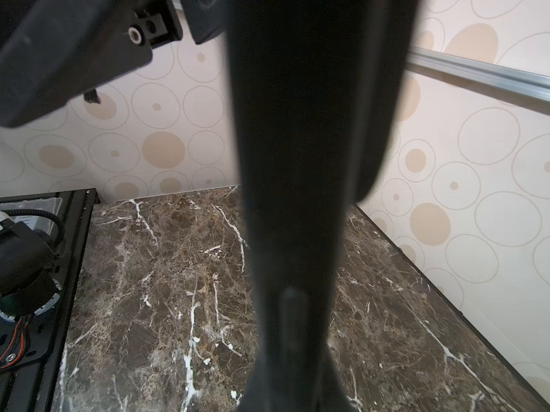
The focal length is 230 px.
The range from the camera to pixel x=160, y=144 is 66 centimetres.
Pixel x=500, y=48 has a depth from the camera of 38 centimetres.
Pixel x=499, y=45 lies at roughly 39 centimetres from the camera.
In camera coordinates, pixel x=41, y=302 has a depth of 39 centimetres.
